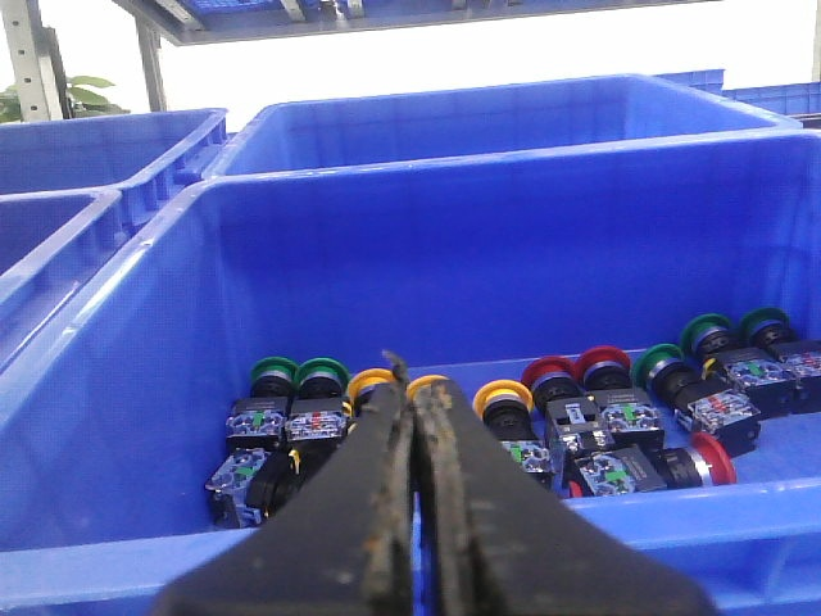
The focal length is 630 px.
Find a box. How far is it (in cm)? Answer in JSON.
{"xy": [622, 108], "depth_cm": 72.3}
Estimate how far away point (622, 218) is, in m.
0.44
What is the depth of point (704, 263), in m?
0.45
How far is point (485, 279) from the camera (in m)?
0.45
